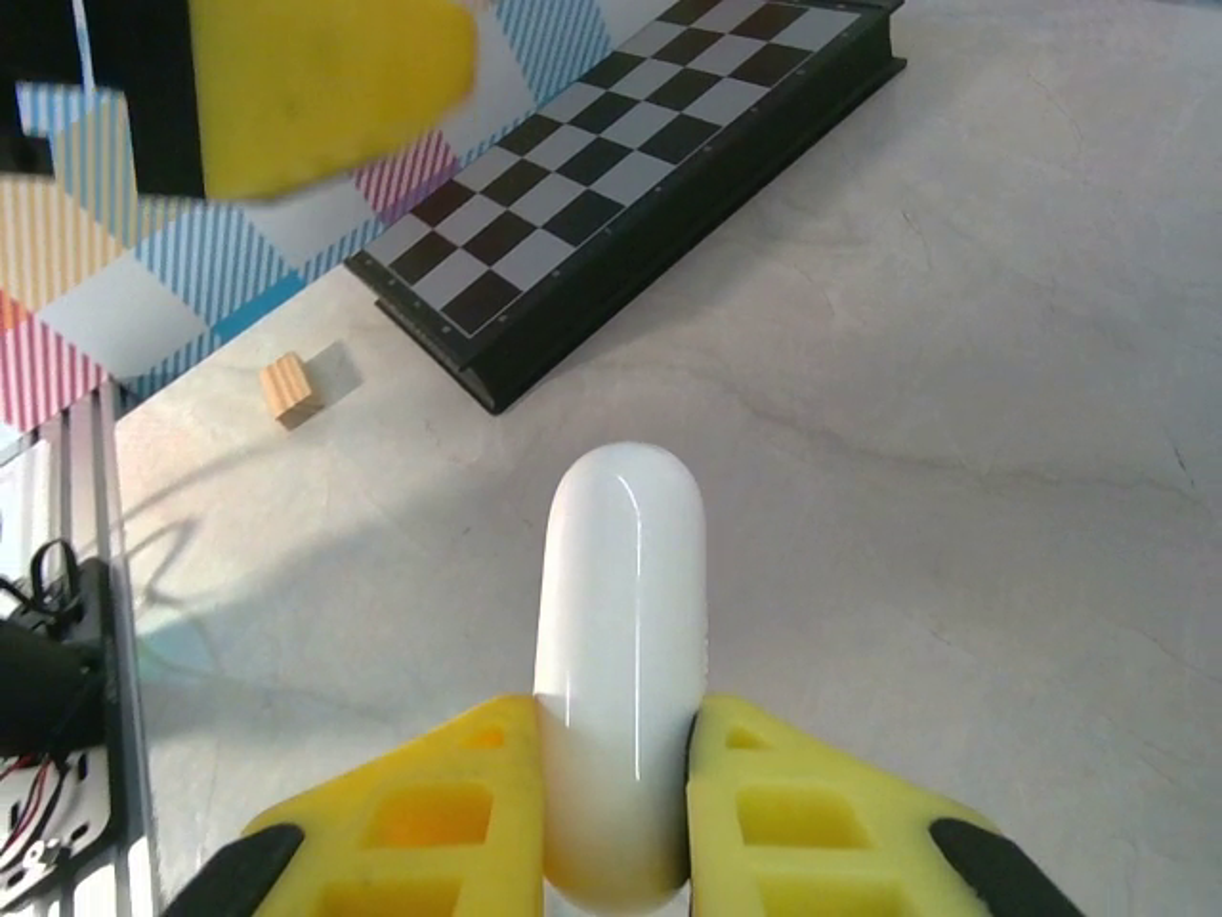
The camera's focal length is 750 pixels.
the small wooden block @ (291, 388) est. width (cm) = 3.4
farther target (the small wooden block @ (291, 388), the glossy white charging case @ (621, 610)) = small wooden block
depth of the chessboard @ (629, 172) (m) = 0.455
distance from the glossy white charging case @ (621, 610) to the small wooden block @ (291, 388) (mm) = 466
